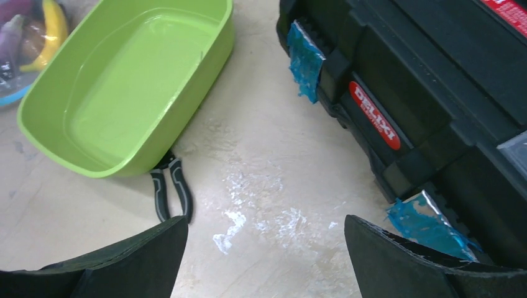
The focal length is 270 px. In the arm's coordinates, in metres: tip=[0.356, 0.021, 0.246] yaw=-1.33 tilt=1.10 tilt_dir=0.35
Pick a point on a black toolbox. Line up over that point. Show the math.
Black toolbox: pixel (421, 87)
Where the gripper would land: (301, 238)
Gap right in the picture ~ 0.106 m
Gap up in the picture ~ 0.090 m
Picture right, in the arm's axes = (cos(yaw), sin(yaw)) = (cos(-1.33), sin(-1.33)) = (0.238, -0.971)
Picture up, in the arm's axes = (-sin(yaw), cos(yaw)) = (0.971, 0.238)
Move = gap right * picture right + gap up * picture up = 0.106 * (0.238, -0.971) + 0.090 * (0.971, 0.238) = (0.113, -0.082) m
New position = tip + move = (0.356, 0.021) + (0.113, -0.082) = (0.469, -0.061) m
Length of the move = sqrt(0.113**2 + (-0.082)**2) = 0.140 m
Lined up before moving (within 0.02 m)? 0.140 >= 0.02, so no
